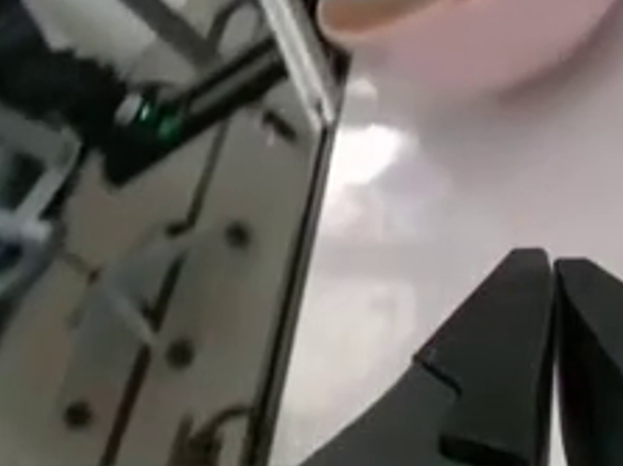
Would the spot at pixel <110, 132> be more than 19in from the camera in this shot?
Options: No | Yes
Yes
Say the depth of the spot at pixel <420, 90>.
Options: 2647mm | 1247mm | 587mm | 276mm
587mm
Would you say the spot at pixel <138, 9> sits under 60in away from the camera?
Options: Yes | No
No
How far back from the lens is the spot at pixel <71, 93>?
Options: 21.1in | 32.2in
32.2in
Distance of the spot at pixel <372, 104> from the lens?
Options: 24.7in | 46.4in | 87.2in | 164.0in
24.7in
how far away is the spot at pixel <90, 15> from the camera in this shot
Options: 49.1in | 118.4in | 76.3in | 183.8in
118.4in
